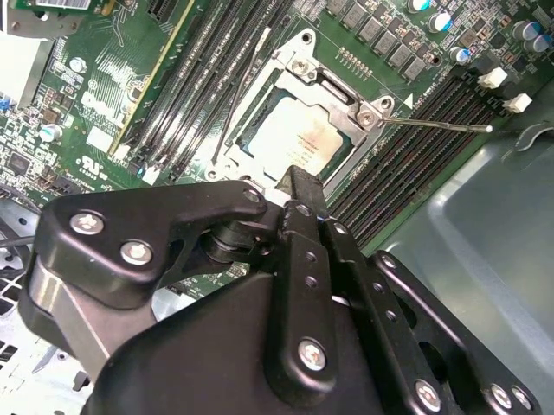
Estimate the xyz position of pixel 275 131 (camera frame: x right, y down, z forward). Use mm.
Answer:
(0, -42, 195)

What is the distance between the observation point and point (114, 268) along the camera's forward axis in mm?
63

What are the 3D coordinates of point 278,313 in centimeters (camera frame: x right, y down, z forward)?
(0.1, 2.2, 7.1)

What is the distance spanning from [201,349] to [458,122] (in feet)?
0.625

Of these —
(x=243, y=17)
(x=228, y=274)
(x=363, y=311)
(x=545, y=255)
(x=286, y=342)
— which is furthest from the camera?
(x=228, y=274)

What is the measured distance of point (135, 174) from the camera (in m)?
0.198

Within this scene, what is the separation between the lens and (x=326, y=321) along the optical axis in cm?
7.3

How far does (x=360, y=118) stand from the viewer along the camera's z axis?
19.1 cm

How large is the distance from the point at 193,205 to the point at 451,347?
81 millimetres

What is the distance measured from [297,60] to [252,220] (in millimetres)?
109

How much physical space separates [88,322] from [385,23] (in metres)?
0.184

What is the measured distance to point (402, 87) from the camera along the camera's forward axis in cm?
19.0

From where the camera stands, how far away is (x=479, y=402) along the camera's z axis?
0.078 metres

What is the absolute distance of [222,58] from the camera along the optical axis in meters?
0.183

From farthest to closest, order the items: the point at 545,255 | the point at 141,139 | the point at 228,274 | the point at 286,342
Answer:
the point at 228,274 → the point at 141,139 → the point at 545,255 → the point at 286,342

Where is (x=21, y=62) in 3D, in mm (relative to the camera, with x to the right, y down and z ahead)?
(-134, -76, 179)

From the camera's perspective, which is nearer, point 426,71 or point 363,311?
point 363,311

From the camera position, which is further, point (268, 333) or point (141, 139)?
point (141, 139)

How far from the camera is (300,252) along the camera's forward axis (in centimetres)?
9.2

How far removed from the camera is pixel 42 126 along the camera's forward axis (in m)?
0.204

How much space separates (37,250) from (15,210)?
227 millimetres

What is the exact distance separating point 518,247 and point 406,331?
107 mm

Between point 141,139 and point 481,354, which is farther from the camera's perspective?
point 141,139
